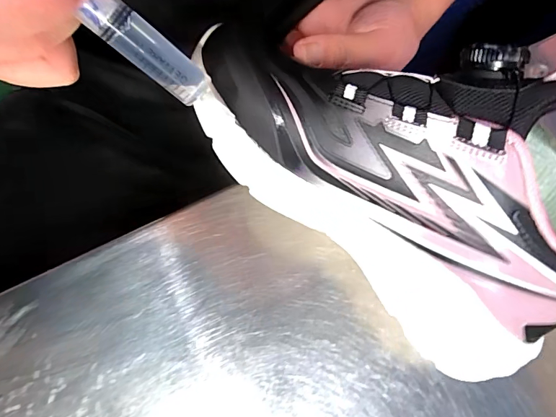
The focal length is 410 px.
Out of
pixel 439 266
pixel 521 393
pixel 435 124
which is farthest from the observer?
pixel 521 393

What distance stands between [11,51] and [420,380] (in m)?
0.264

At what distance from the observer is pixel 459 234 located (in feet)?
0.599

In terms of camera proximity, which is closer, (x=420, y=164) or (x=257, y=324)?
(x=420, y=164)

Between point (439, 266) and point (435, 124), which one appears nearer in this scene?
point (435, 124)

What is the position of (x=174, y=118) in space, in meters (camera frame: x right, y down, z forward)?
(-0.109, -0.097, 0.437)

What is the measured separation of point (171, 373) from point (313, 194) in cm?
14.4

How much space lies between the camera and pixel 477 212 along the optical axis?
0.582 feet

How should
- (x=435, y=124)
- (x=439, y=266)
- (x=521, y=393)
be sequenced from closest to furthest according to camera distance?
(x=435, y=124) → (x=439, y=266) → (x=521, y=393)

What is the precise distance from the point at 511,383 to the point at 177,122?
0.364 meters

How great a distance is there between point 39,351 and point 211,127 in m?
0.180

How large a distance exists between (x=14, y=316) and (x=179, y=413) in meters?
0.121

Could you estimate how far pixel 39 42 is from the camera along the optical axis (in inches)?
6.15

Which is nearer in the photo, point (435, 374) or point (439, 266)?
point (439, 266)

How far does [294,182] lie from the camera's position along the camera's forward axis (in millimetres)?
205

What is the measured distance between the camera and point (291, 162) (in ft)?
0.650

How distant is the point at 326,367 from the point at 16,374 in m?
0.185

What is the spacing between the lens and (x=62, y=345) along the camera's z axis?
0.888 ft

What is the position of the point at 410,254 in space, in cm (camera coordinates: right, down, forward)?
(6.4, 2.1, 20.0)

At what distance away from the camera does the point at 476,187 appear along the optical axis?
0.174 metres

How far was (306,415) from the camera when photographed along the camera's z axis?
0.834 ft

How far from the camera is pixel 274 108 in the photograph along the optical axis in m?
0.192

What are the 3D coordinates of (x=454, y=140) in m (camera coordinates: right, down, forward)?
(0.075, -0.029, 0.170)
